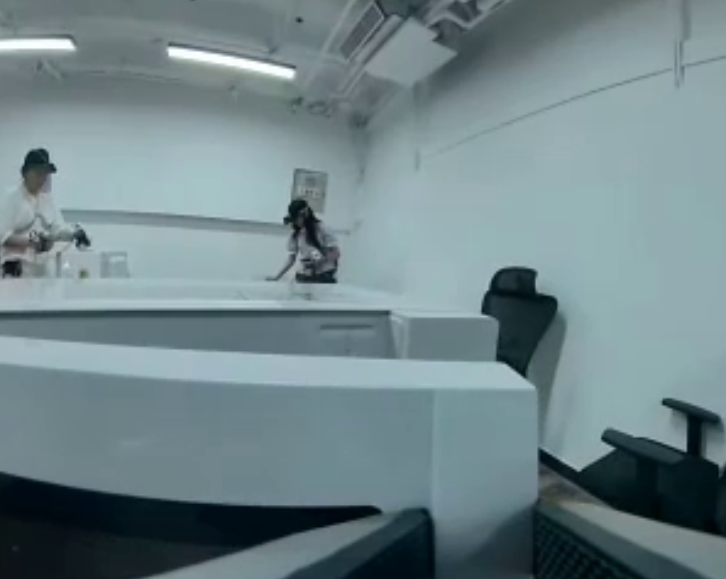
From where this photo was taken, how far away is the surface at x=446, y=272? Tell me briefly.
Maybe 2.9 meters.
What's the depth of the surface at x=675, y=221 in this frame? Answer in a sentence.
The surface at x=675, y=221 sits about 1.2 meters away.
What distance separates the surface at x=394, y=203 from the camera? Tell me briefly.
Depth: 3.9 meters.
please estimate depth for the surface at x=529, y=72
Answer in a sentence.
The surface at x=529, y=72 sits about 2.1 meters away.
how far apart the surface at x=477, y=130 and the surface at x=446, y=272
Tell me briefly.
Roughly 1.1 meters.
depth from camera for the surface at x=355, y=50
Tell me briefly.
3.0 meters.
Out of the surface at x=641, y=103 and the surface at x=477, y=130, which one is the farther away? Answer in a sentence.
The surface at x=477, y=130 sits farther back.
Distance, the surface at x=529, y=72 to the surface at x=355, y=50? Tell me briefly.
~1.6 meters
